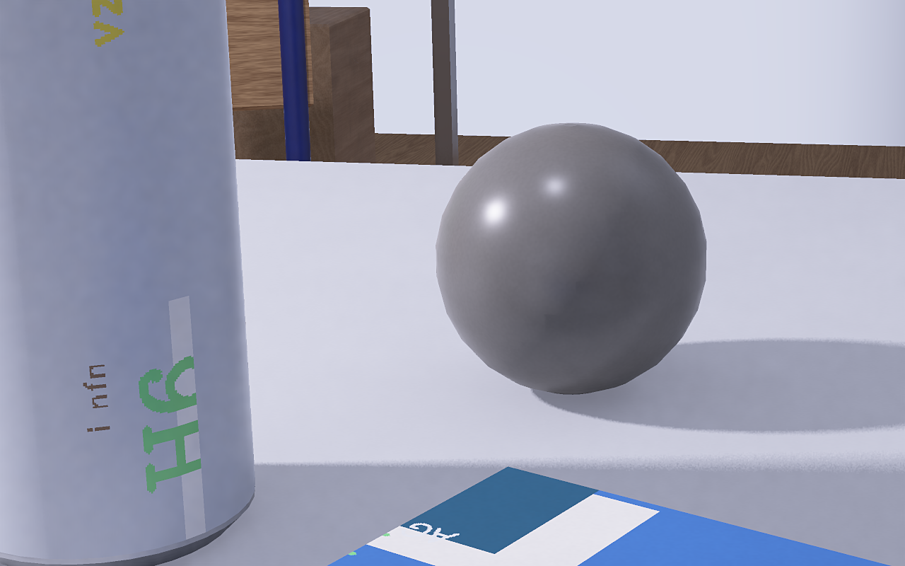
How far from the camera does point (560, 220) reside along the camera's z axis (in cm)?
33.4

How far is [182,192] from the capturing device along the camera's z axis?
0.273 m

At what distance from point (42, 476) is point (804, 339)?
19.0 cm

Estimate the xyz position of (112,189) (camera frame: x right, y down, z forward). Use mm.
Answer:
(-52, -14, 266)

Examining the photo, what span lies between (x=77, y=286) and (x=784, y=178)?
0.333 m

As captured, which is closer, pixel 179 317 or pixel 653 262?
pixel 179 317

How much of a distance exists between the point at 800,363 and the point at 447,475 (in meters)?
0.098

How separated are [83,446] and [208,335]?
2.7cm

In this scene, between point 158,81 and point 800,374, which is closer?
point 158,81

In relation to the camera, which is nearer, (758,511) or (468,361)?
(758,511)

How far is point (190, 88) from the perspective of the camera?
271 millimetres

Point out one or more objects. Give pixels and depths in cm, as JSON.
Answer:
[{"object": "ball", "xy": [571, 258], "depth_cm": 33.3}]

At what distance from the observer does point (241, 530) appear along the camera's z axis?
0.990 feet

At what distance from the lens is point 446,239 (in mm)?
351

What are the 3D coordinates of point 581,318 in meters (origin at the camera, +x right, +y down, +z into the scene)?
(0.025, 0.007, 0.335)

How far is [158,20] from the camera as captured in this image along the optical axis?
264mm

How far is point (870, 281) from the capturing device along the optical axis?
44.0cm

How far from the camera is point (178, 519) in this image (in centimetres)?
28.5
